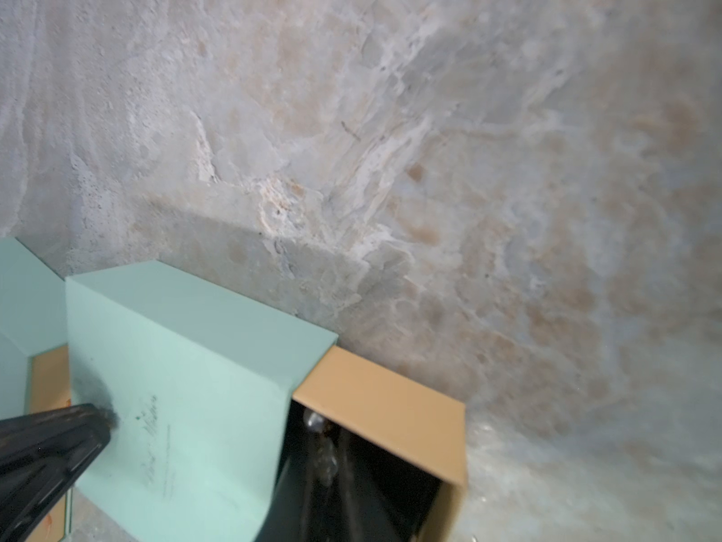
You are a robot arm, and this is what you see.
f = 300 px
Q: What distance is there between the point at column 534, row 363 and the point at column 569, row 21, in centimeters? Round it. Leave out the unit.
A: 8
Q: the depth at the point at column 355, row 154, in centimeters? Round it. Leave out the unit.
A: 10
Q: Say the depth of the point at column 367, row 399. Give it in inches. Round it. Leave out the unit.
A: 3
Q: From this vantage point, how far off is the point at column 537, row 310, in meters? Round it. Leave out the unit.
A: 0.09
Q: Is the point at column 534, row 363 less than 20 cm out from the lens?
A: Yes
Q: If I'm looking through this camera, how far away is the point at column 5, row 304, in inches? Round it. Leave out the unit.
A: 5
